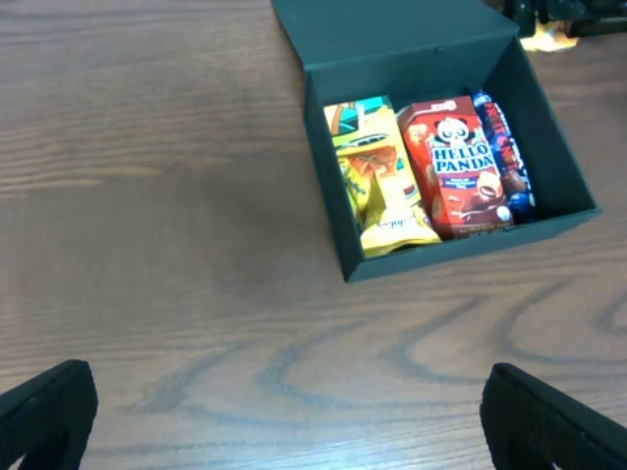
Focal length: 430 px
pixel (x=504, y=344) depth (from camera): 38.9 centimetres
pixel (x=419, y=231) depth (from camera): 34.4 centimetres
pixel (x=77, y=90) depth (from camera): 44.7 centimetres
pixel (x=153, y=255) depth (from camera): 39.6 centimetres
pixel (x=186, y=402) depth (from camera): 35.9 centimetres
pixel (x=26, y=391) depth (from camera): 7.2 centimetres
